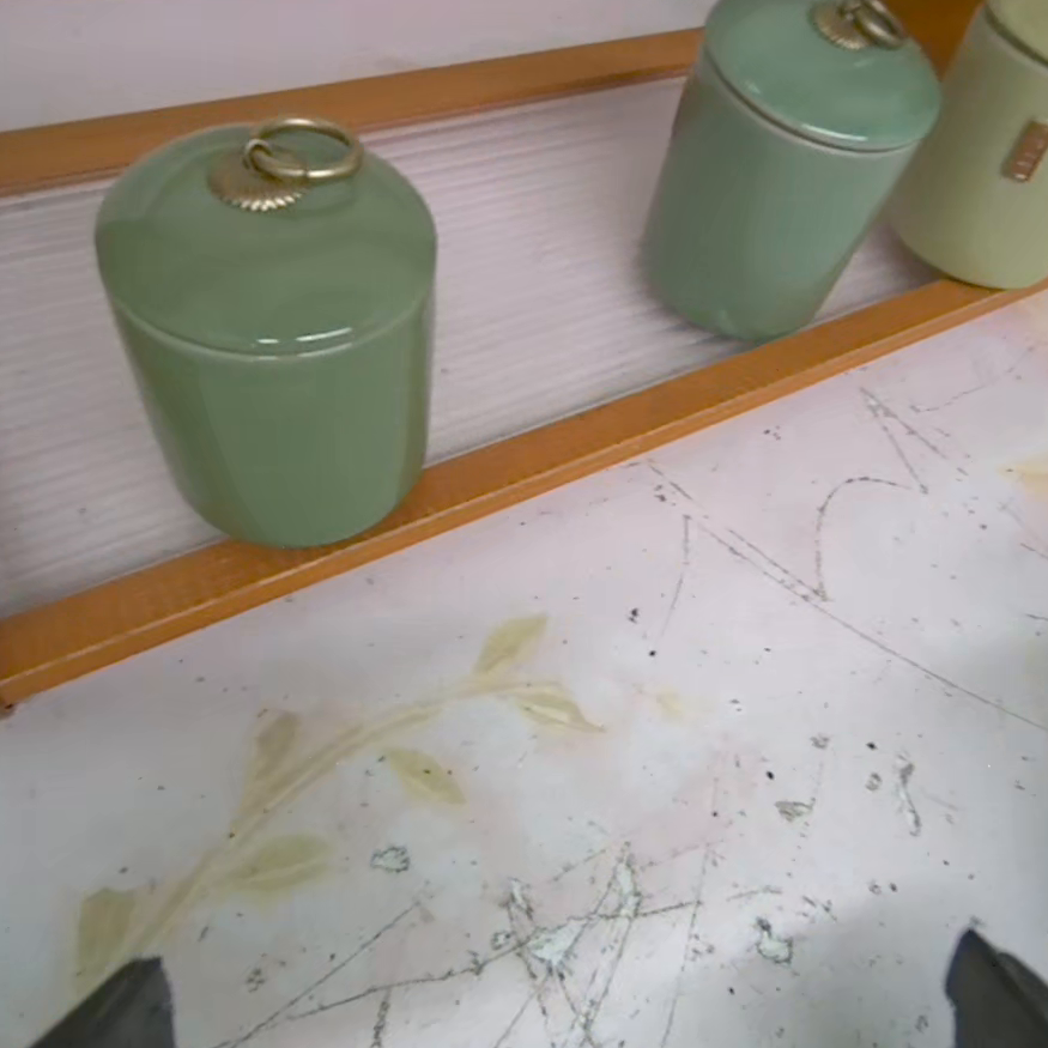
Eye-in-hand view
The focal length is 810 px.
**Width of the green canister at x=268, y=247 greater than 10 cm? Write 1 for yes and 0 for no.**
0

